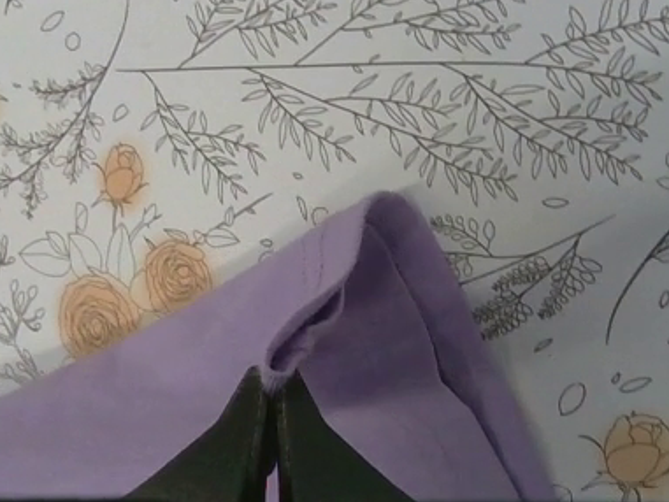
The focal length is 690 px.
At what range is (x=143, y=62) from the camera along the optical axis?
0.714 feet

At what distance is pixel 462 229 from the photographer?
184 mm

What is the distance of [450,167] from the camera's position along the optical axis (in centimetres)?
18.3

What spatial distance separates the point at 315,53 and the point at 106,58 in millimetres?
75

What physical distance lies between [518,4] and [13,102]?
17.5 cm

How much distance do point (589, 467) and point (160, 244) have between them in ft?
0.469

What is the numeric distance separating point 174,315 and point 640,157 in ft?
0.456

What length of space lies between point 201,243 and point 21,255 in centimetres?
8.2

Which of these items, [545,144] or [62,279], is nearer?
[545,144]

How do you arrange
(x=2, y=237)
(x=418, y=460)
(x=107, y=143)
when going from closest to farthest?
(x=418, y=460) < (x=107, y=143) < (x=2, y=237)

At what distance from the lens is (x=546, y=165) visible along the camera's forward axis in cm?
17.4

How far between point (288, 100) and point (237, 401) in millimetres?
107

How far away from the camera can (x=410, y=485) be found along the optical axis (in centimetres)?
18.7

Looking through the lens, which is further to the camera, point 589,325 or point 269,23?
point 269,23

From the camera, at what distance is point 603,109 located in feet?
0.550

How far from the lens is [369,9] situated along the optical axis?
0.187m

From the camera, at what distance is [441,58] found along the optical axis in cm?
18.1

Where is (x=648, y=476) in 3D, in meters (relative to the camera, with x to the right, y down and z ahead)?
(0.078, 0.056, 0.173)

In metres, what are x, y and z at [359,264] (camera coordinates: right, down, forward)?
(0.006, 0.003, 0.174)

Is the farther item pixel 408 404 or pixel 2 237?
pixel 2 237

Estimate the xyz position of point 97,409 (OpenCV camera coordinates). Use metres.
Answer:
(-0.081, 0.054, 0.226)

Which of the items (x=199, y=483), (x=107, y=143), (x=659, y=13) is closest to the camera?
(x=199, y=483)

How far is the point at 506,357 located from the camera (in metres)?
0.184
